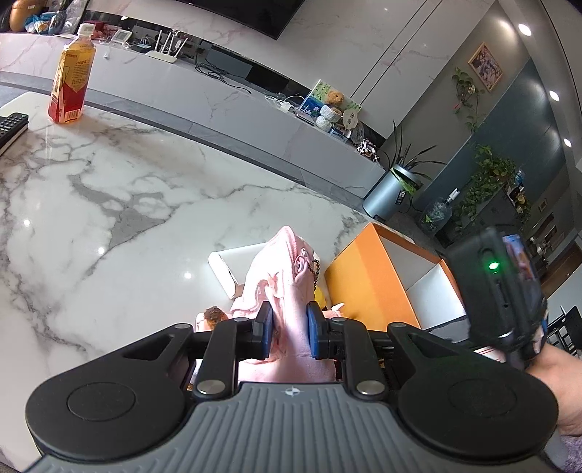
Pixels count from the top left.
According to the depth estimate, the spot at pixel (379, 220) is 192.4 cm from the camera.
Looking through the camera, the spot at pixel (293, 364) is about 12.4 cm away.
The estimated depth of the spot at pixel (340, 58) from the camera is 151.4 cm.
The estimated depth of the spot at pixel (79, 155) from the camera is 30.2 cm.
